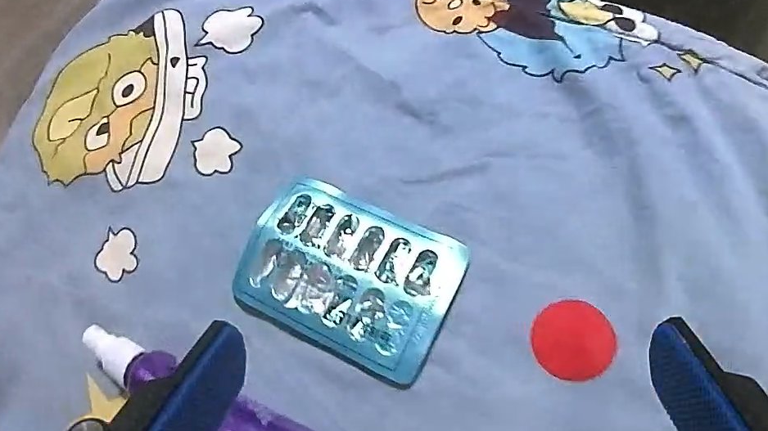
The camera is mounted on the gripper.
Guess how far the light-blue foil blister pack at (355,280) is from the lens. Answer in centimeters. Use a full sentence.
From the lens, the light-blue foil blister pack at (355,280) is about 21.6 cm away.
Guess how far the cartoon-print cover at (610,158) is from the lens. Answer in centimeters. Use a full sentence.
From the lens, the cartoon-print cover at (610,158) is about 24.2 cm away.
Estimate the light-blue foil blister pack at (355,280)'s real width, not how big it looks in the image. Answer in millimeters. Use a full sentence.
Measured across, the light-blue foil blister pack at (355,280) comes to 68 mm.
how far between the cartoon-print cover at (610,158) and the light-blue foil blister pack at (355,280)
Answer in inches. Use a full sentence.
The estimated distance from the light-blue foil blister pack at (355,280) to the cartoon-print cover at (610,158) is 5.3 in.
